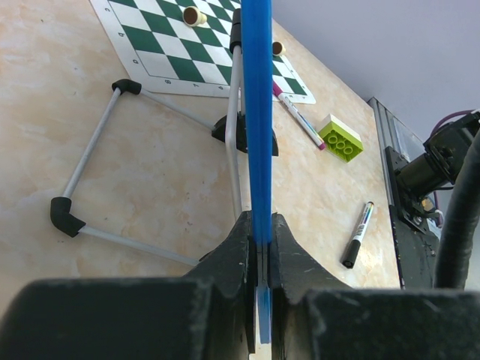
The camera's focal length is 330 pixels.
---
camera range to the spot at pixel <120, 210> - 22.7cm.
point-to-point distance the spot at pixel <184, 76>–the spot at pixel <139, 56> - 4.9cm.
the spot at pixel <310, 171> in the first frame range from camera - 40.5cm.
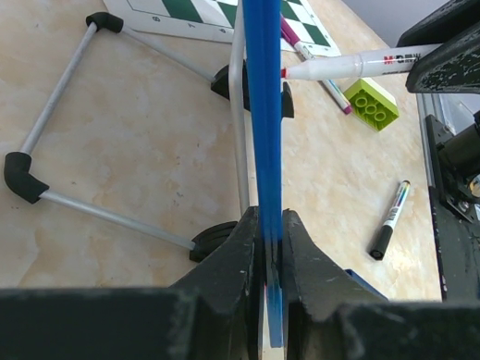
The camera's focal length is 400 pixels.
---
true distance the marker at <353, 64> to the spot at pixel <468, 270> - 37.2cm.
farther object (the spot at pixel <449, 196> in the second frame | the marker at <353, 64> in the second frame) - The spot at pixel <449, 196> in the second frame.
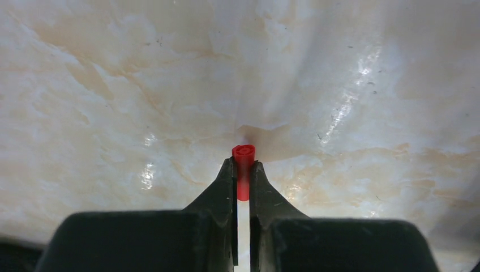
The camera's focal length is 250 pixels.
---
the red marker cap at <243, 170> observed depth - 13.7cm.
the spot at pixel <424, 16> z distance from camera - 10.7cm.
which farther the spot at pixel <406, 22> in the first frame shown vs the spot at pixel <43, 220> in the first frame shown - The spot at pixel <406, 22> in the first frame shown.
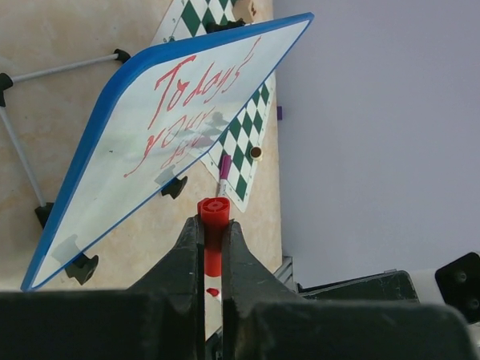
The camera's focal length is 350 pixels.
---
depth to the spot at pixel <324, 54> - 78.2cm.
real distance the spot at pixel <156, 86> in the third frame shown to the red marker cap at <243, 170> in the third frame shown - 6.9cm.
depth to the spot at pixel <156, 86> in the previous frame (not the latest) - 14.0cm.
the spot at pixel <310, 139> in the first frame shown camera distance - 45.4cm.
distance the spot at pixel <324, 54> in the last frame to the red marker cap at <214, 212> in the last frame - 73.7cm.
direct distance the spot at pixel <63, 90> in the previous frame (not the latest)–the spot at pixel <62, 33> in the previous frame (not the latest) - 3.6cm.
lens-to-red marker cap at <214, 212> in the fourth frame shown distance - 13.2cm.
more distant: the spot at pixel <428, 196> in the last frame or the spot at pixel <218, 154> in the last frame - The spot at pixel <428, 196> in the last frame.
